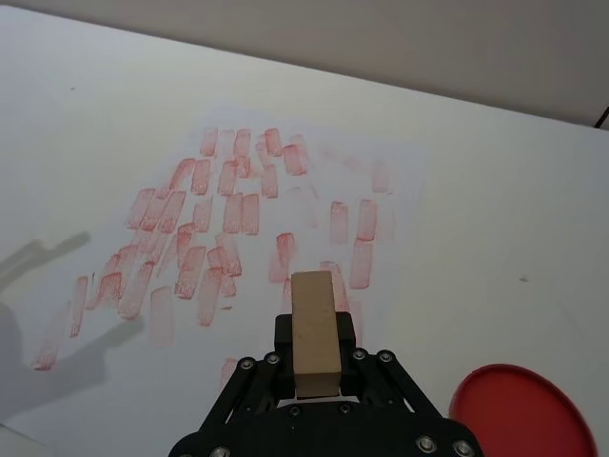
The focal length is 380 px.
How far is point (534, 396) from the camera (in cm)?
19.0
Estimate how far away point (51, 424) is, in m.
0.187
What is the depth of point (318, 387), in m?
0.146
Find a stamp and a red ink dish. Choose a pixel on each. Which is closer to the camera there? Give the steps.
Stamp: at (316, 331), depth ~ 15.2 cm
Red ink dish: at (534, 419), depth ~ 18.4 cm
Comparison: 15.2 < 18.4
Closer: stamp
